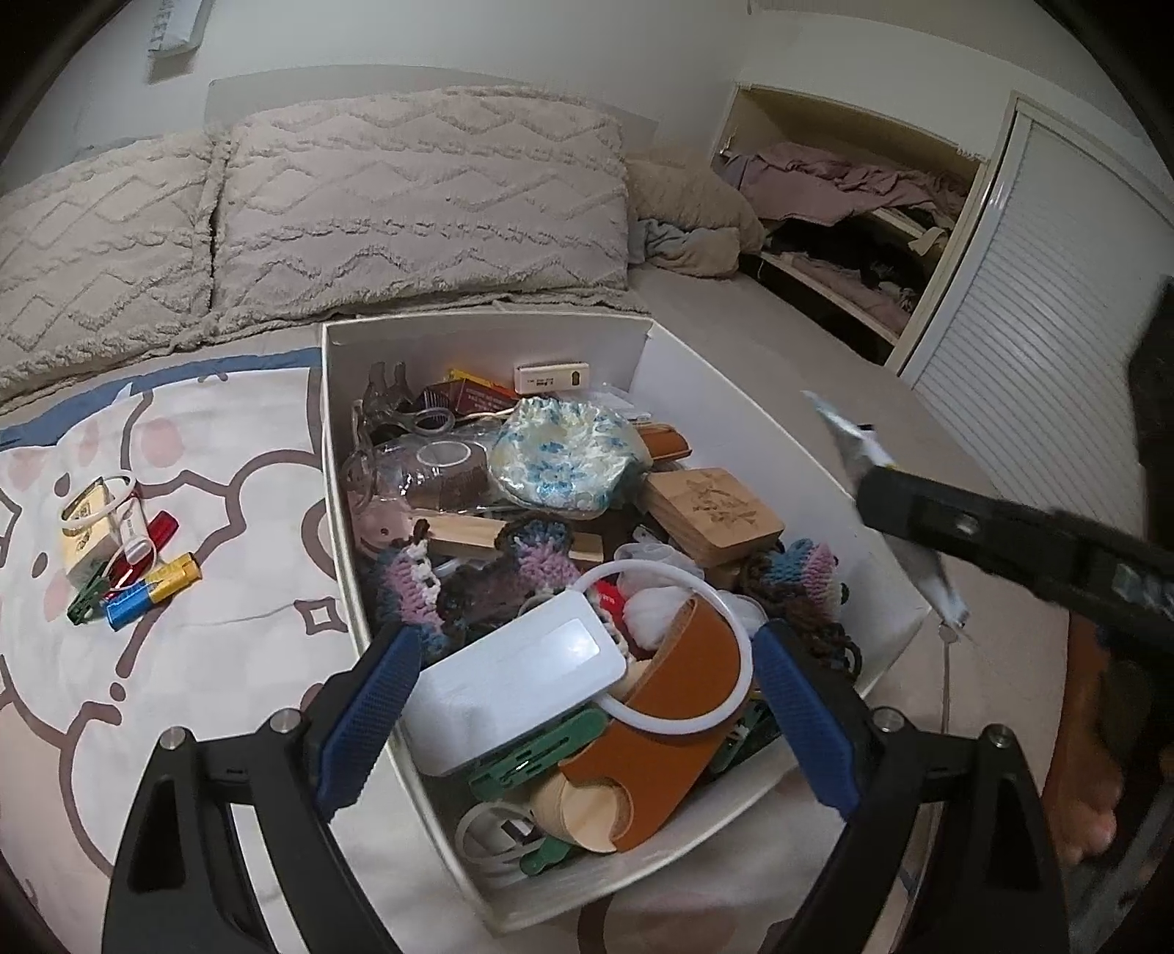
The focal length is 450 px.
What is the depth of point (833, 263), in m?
0.959
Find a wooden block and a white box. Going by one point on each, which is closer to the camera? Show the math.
Wooden block: pixel (706, 511), depth ≈ 23.7 cm
White box: pixel (629, 352), depth ≈ 37.0 cm
Comparison: 23.7 < 37.0
Answer: wooden block
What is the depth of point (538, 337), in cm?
32.1
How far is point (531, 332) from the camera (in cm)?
31.5
